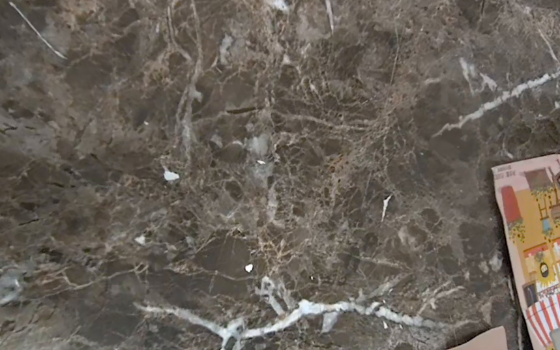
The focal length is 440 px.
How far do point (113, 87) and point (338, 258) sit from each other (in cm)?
14.2

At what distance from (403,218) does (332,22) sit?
121 mm

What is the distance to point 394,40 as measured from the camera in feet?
1.000

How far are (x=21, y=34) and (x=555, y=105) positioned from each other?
0.415 m

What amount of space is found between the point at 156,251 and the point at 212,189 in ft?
0.130

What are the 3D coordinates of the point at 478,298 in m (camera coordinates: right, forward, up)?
(0.136, 0.301, -0.081)

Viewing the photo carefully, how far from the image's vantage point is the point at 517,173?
34.8cm

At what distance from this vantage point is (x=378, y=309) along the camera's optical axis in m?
0.252

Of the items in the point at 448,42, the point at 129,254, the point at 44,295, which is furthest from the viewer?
the point at 448,42

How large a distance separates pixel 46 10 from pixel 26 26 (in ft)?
0.037

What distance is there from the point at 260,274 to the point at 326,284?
0.041 meters

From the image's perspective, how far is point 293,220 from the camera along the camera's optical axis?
23.3 cm

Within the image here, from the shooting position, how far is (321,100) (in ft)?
0.853

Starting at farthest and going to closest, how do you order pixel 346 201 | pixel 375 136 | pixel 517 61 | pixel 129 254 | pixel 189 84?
pixel 517 61
pixel 375 136
pixel 346 201
pixel 189 84
pixel 129 254

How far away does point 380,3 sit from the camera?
30.4 centimetres

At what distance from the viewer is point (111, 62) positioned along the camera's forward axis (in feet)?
0.650

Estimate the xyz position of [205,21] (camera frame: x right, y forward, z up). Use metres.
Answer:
(-0.039, 0.229, 0.072)

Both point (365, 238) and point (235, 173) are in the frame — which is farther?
point (365, 238)

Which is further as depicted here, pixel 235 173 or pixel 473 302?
pixel 473 302

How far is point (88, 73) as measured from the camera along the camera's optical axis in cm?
19.2

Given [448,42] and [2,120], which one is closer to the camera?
[2,120]

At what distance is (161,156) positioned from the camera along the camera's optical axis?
0.662ft

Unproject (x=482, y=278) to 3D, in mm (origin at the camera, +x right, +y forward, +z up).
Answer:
(141, 307, -69)
